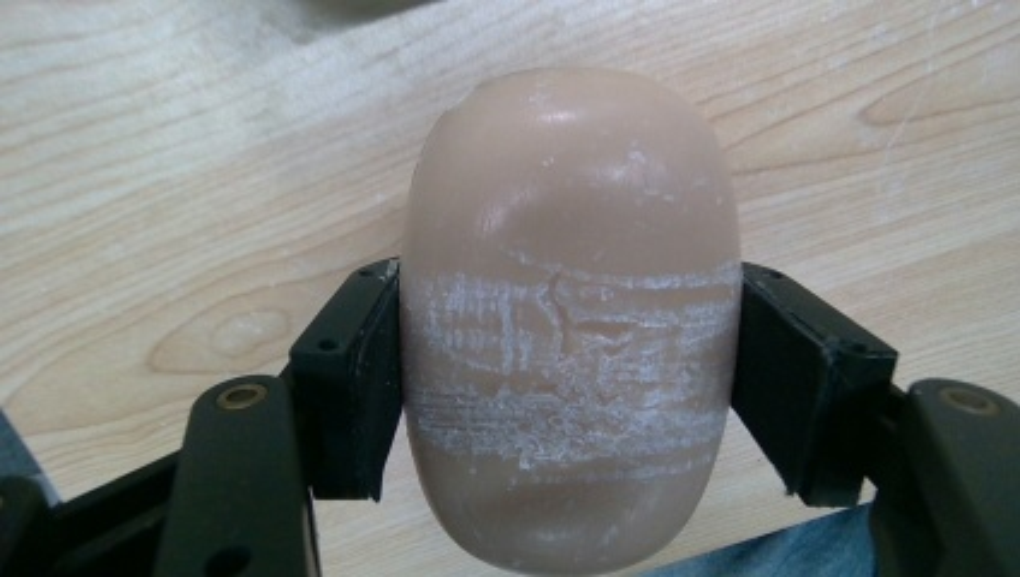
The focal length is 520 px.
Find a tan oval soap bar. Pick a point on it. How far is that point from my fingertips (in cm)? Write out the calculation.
Where the fingertips would meet: pixel (554, 323), depth ≈ 11.4 cm
Tan oval soap bar: pixel (571, 258), depth ≈ 6.7 cm
Forward = object depth − fingertip depth = 6.7 − 11.4 = -4.7 cm
Right of the fingertips ≈ -0.2 cm
Down from the fingertips ≈ -1.1 cm
Total distance = √(forward² + right² + down²) = √((-4.7)² + (-0.2)² + (-1.1)²) = 4.8 cm
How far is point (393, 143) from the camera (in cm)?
14.1
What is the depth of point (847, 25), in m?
0.138
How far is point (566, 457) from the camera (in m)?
0.074
